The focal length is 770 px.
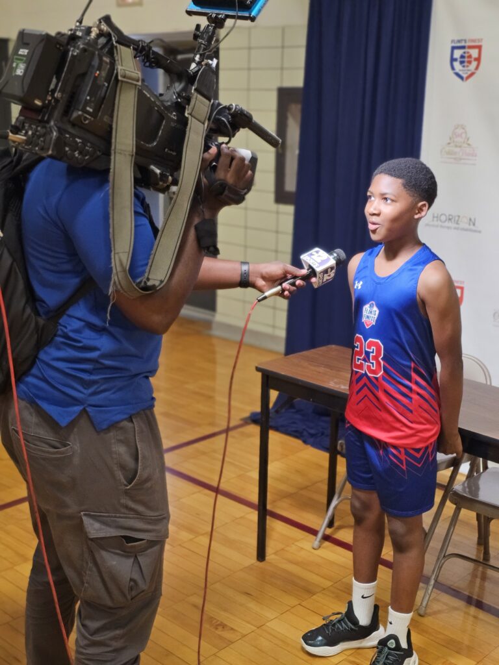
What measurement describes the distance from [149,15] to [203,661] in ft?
17.6

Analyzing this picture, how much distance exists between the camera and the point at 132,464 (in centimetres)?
167

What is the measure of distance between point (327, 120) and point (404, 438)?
2.87m

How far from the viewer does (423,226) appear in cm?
428

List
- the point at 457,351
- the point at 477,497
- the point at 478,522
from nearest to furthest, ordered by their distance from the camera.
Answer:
the point at 457,351 < the point at 477,497 < the point at 478,522

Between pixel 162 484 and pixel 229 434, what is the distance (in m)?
2.74

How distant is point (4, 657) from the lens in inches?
97.6

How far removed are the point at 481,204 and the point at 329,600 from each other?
88.1 inches

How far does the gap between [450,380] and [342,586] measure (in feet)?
3.66

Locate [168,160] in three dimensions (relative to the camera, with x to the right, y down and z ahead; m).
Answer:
(-0.17, -0.36, 1.58)

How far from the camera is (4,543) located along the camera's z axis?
3.18m

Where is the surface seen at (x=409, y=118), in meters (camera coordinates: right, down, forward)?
(0.89, -1.19, 4.27)

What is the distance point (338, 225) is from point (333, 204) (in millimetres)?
163

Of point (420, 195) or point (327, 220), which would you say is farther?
point (327, 220)

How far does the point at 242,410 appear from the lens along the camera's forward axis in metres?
4.88

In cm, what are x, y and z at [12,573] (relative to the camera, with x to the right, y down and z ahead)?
(-91, 93, 295)

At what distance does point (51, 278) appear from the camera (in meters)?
1.60

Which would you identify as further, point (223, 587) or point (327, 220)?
point (327, 220)

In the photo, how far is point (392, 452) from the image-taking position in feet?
7.57

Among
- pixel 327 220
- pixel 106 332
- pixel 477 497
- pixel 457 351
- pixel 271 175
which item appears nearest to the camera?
pixel 106 332

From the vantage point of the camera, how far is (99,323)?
1.61 m

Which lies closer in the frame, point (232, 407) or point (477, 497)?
point (477, 497)

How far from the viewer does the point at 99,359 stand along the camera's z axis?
1610 millimetres
